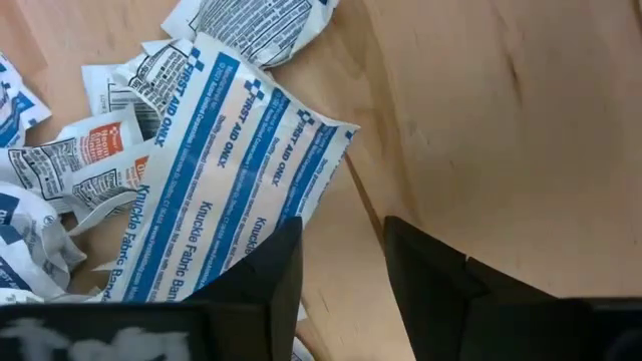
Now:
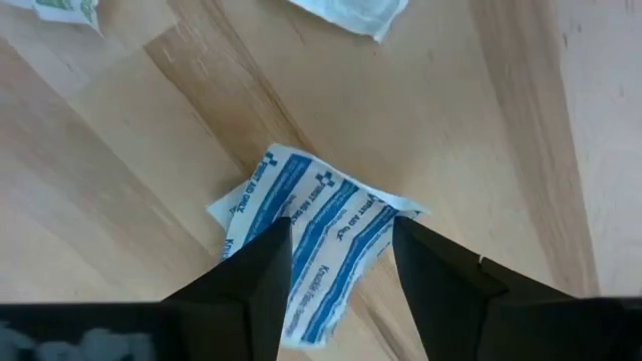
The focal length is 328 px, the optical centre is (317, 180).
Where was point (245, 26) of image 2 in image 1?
out of view
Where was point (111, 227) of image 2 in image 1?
out of view
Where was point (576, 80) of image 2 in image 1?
out of view
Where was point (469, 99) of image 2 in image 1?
out of view
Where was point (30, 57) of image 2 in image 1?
out of view
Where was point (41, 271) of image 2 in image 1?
out of view
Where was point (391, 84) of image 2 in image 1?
out of view
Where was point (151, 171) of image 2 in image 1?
out of view
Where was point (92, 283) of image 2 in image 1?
out of view
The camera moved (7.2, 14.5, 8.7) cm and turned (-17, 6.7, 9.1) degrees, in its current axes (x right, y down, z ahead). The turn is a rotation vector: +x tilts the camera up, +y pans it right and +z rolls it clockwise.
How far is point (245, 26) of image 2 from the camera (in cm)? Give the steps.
Match in image 1: out of view, so can't triangulate
Depth ~ 8.6 cm
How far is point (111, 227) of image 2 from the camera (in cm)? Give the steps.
Match in image 1: out of view, so can't triangulate
Depth ~ 11.5 cm
